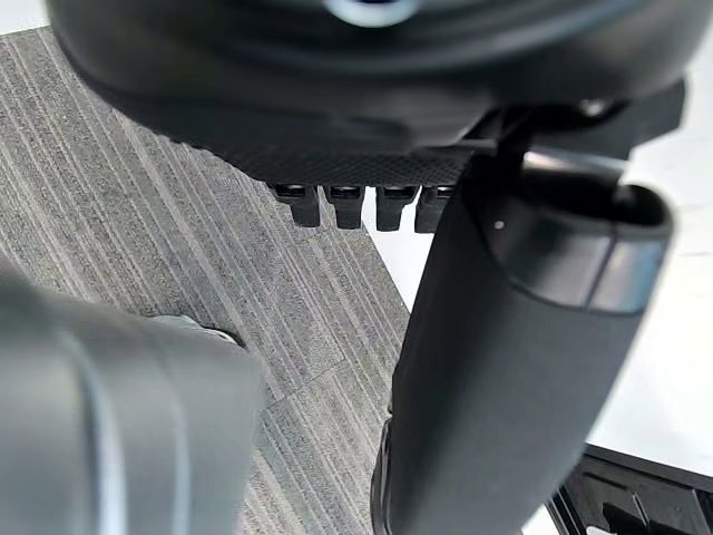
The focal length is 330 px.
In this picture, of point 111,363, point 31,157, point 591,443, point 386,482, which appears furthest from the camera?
point 31,157

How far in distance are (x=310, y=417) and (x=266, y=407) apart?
0.235 feet

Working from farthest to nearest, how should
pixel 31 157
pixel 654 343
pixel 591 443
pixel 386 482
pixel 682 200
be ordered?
pixel 31 157
pixel 591 443
pixel 654 343
pixel 682 200
pixel 386 482

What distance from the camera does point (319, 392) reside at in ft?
1.80

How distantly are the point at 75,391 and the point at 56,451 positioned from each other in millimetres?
20

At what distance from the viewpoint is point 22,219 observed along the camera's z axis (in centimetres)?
46.1

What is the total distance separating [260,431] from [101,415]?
1.457 feet

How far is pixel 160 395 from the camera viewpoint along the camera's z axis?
0.497ft

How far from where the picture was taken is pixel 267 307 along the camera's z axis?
541mm

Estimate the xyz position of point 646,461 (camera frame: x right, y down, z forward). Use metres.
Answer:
(0.285, 0.187, 0.340)

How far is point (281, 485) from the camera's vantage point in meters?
0.51

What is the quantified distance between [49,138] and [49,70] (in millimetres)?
115

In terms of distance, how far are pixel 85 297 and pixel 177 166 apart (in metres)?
0.24

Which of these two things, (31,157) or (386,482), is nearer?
(386,482)

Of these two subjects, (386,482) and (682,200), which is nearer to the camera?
(386,482)

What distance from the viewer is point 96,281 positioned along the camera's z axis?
0.48m

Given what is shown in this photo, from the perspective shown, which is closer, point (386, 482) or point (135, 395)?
point (386, 482)

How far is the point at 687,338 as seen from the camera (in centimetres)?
26.1

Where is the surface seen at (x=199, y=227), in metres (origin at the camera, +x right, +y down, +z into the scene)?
(-0.275, -0.086, 0.526)

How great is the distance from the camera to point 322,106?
0.05 metres

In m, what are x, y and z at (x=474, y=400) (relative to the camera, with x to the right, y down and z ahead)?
(0.014, 0.017, 0.047)

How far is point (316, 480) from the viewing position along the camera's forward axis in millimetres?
530

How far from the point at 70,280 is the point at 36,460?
50.3cm
